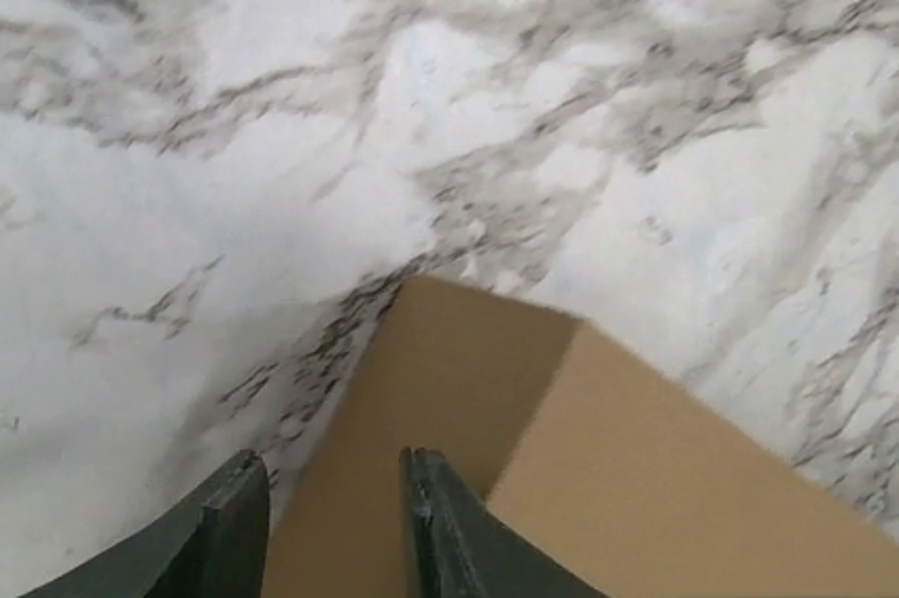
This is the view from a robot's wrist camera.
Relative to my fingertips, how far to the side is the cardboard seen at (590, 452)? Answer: 1.9in right
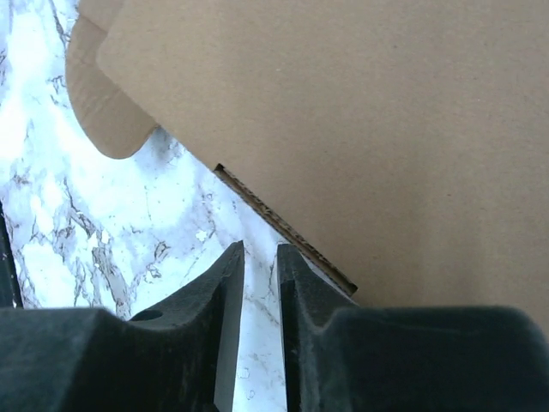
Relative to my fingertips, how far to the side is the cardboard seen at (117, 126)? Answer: 2.7in left
